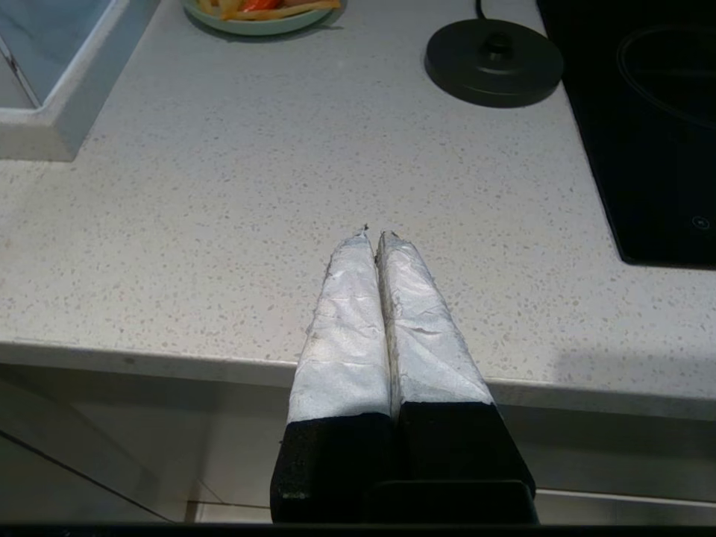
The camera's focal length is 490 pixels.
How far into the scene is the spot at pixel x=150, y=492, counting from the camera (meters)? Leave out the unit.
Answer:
0.736
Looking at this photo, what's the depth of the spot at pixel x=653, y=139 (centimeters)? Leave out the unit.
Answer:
45.9
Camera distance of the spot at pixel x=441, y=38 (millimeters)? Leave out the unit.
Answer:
526
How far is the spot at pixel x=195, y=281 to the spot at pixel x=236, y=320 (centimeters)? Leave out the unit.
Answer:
4.6
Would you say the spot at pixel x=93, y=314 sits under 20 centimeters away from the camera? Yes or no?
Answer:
No
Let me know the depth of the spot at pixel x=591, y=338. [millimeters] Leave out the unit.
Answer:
340
